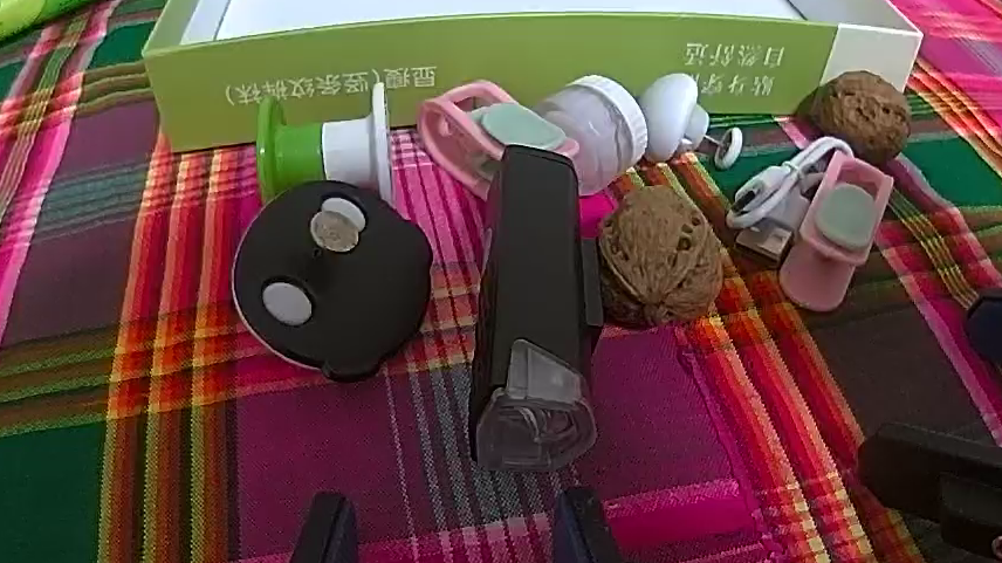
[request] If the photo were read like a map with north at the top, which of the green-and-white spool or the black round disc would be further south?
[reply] the black round disc
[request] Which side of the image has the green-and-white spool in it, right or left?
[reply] left
